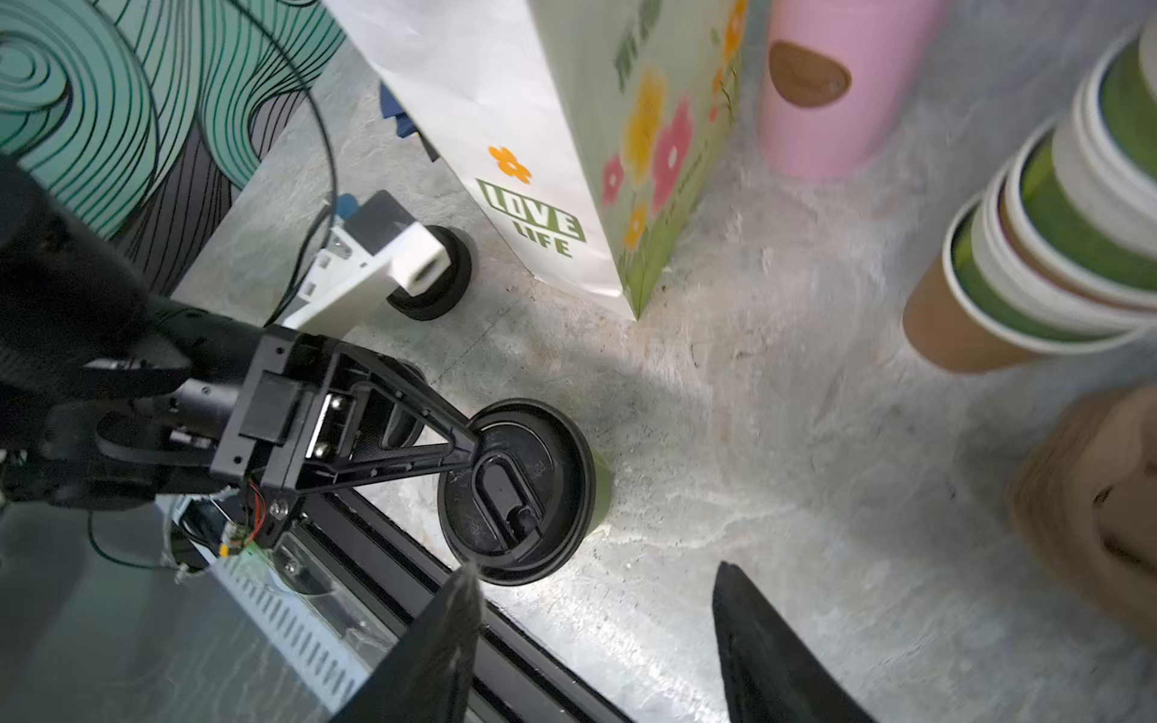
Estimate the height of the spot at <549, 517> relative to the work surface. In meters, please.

Roughly 0.124 m.

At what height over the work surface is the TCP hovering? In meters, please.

Roughly 0.213 m.

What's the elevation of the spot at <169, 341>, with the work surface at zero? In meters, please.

Roughly 0.196 m.

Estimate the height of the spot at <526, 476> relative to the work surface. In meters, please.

Roughly 0.120 m.

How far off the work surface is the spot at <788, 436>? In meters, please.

Roughly 0.000 m.

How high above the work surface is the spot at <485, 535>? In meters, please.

Roughly 0.120 m.

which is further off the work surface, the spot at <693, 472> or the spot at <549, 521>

The spot at <549, 521>.

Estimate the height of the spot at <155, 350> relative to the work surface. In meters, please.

Roughly 0.199 m.

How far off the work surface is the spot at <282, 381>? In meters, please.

Roughly 0.184 m.

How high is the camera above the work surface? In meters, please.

Roughly 0.315 m.

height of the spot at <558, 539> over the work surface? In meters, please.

Roughly 0.115 m.

